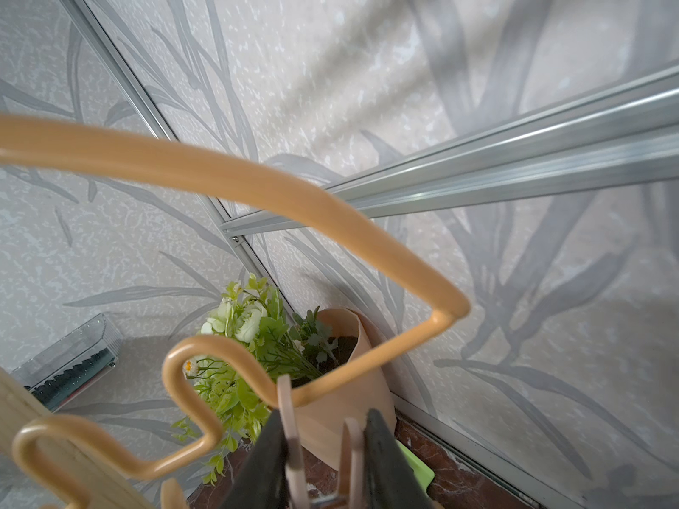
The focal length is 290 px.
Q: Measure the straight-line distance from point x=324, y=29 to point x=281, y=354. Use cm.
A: 34.2 cm
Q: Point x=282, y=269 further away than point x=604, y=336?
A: Yes
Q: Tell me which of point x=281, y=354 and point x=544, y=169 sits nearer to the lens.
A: Point x=544, y=169
